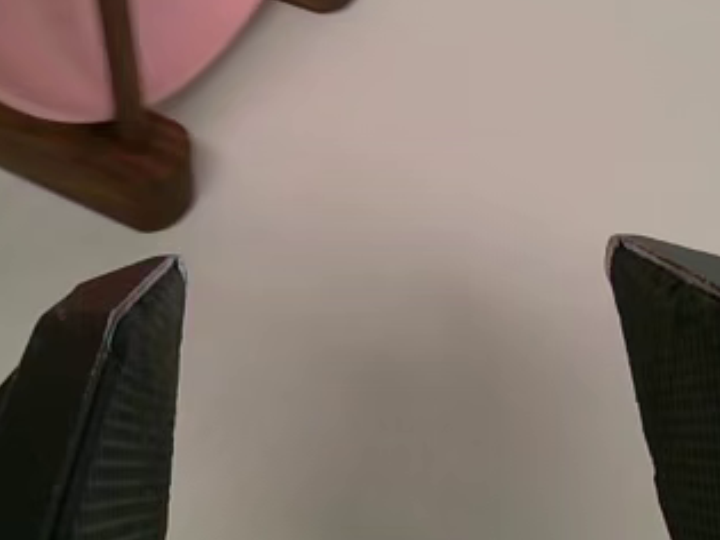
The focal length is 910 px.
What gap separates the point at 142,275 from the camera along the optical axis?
0.087m

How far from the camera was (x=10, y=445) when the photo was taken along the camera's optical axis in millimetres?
65

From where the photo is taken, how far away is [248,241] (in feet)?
0.744

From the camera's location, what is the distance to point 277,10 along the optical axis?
0.284 meters

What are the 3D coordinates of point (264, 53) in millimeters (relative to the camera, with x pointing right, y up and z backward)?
(-29, 66, -272)

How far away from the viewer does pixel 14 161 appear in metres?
0.230

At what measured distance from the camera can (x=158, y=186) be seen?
8.43 inches

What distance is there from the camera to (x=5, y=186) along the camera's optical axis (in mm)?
233

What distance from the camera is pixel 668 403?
0.297 ft

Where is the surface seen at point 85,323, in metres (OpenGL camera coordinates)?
(-0.023, -0.004, -0.074)

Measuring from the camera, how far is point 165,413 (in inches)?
3.40

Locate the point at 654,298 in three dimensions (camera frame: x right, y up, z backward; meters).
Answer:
(0.030, -0.003, -0.093)
